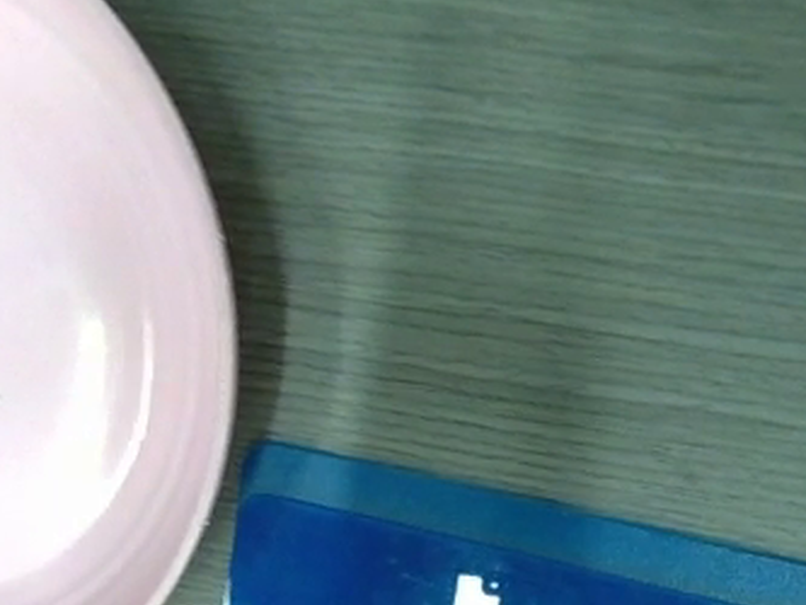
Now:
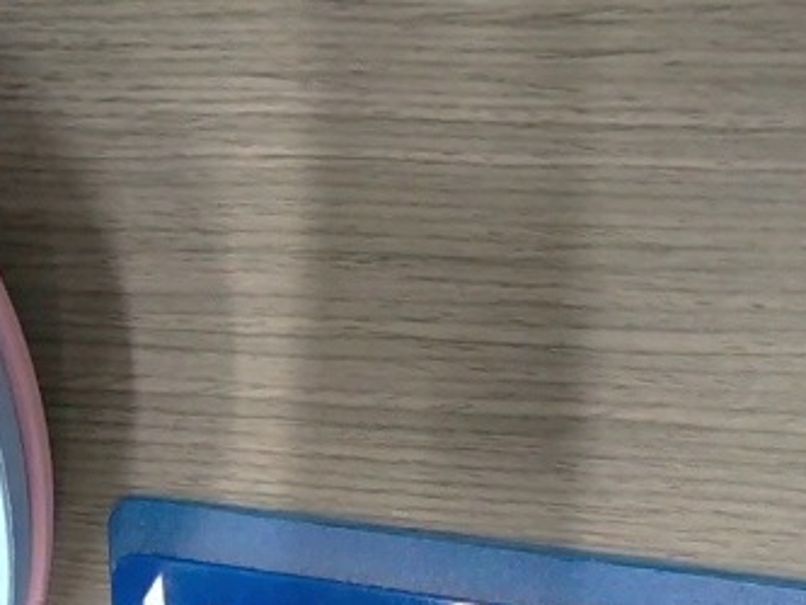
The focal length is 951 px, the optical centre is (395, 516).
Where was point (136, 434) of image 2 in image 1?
[281, 385]
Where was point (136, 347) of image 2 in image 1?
[297, 308]
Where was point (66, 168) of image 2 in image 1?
[263, 149]
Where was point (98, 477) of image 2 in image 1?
[241, 421]
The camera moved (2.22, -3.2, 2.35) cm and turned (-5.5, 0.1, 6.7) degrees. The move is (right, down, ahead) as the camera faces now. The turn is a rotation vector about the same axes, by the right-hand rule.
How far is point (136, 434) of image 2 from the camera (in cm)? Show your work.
Match in image 1: (281, 385)
Lens distortion: small
With the camera's turn undone = (281, 385) rotated by (5.5, -0.1, -6.7) degrees = (257, 305)
Shift in y = 305 - 434 = -129 px
Pixels from centre = 305 - 516 = -211 px
Depth = (focal length * move down - pixels from centre * move ahead) / shift = (951 * (-3.2) - (-211) * 2.35) / (-129) = (-3043.2 - (-495.85)) / (-129) = -2547.35 / (-129) = 19.7 cm
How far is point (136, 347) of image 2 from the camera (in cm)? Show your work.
Match in image 1: (297, 308)
Lens distortion: small
With the camera's turn undone = (297, 308) rotated by (5.5, -0.1, -6.7) degrees = (263, 224)
Shift in x = 263 - 136 = 127 px
Pixels from centre = 263 - 395 = -132 px
Depth = (focal length * move right - pixels from centre * move ahead) / shift = (951 * 2.22 - (-132) * 2.35) / 127 = (2111.22 - (-310.2)) / 127 = 2421.42 / 127 = 19.1 cm
